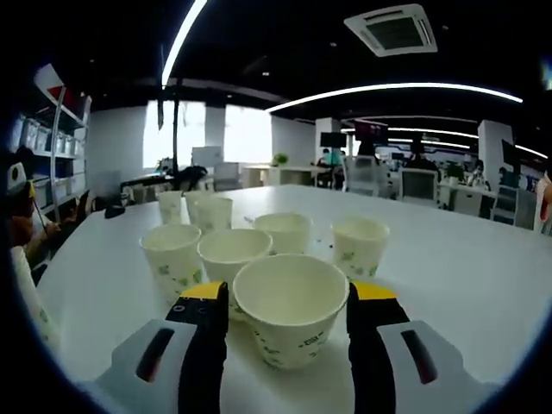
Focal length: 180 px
Comparing the spot at (250, 144) with the spot at (364, 176), the object at greater depth is the spot at (250, 144).
Along the camera's viewing axis, the spot at (182, 101) is 3.83 m out.
Relative to the spot at (328, 352), the spot at (401, 227) is further back by 0.29 m.
The distance between the camera and the spot at (216, 178) comes out to 3.00 m.
From where the picture was taken, the spot at (223, 116) is about 4.78 m away.
The distance from the spot at (182, 101) to the spot at (223, 116) is 1.37 m.
